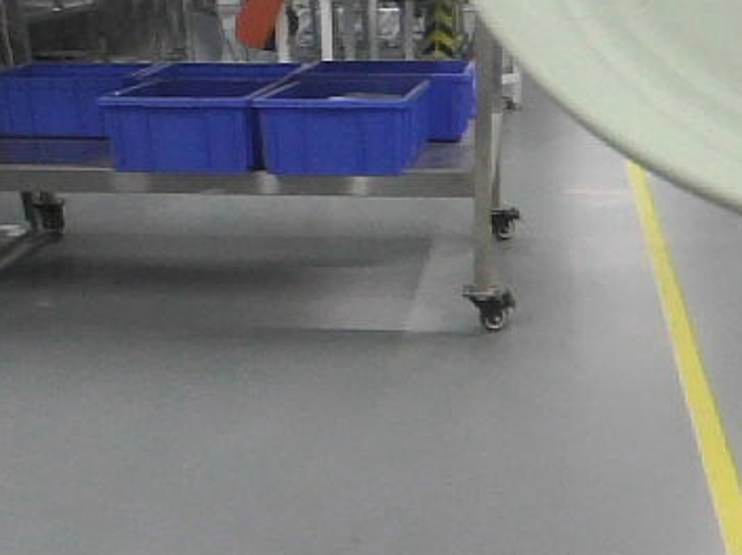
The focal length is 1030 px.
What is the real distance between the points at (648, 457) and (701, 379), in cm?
39.9
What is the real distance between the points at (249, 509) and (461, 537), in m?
0.374
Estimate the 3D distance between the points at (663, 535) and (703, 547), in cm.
6.7
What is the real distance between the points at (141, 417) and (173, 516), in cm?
46.7
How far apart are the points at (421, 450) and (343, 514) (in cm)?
27.8
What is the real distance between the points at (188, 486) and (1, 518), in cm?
32.2
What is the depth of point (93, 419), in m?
2.153
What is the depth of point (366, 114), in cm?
234.5
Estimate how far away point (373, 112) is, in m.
2.332
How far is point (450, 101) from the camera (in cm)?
275.7
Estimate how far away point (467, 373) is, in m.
2.297
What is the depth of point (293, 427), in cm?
213.0
